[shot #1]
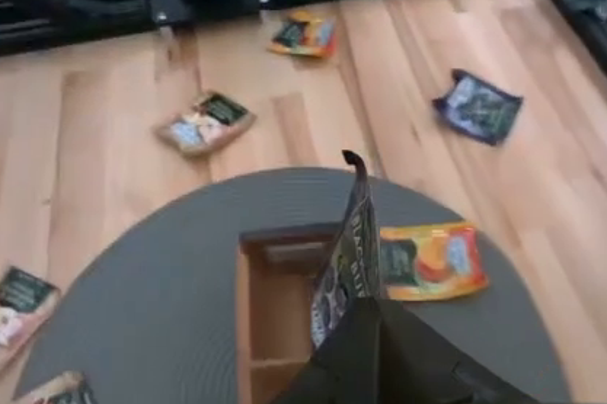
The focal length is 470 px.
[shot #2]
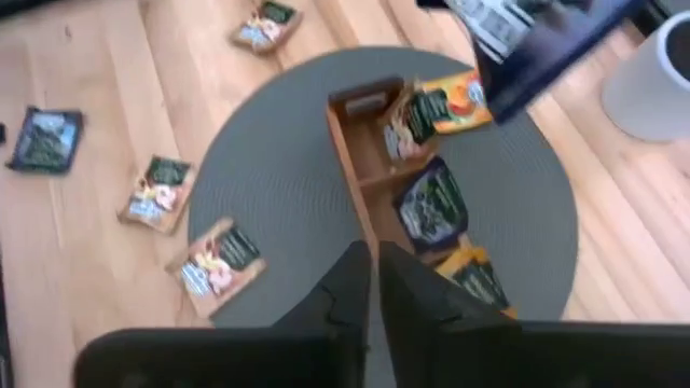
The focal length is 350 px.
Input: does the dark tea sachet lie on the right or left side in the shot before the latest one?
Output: right
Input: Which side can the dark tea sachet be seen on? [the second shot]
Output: left
